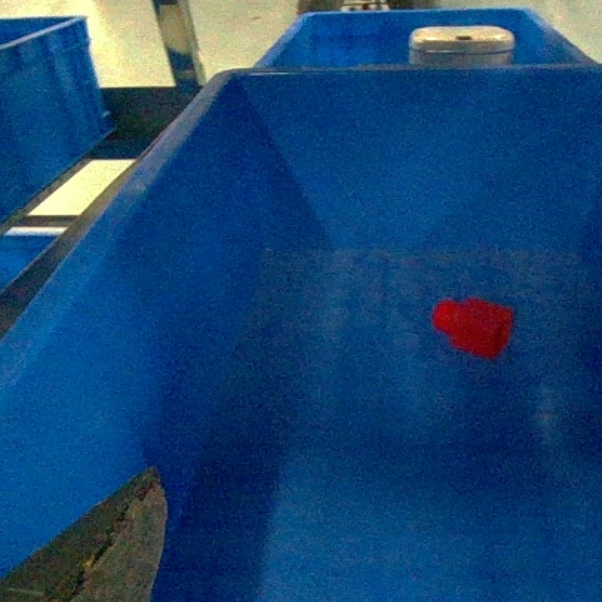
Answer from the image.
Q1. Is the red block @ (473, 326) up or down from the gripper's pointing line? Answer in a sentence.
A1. In the gripper frame, pointing straight at the red block @ (473, 326) requires the gripper to move down.

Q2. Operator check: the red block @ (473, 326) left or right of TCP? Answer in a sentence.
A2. Aligning the TCP with the red block @ (473, 326) requires a shift to the right.

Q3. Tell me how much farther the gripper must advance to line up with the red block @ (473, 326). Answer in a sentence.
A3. The fingertips would draw level with the red block @ (473, 326) after a forward move of 0.331 meters.

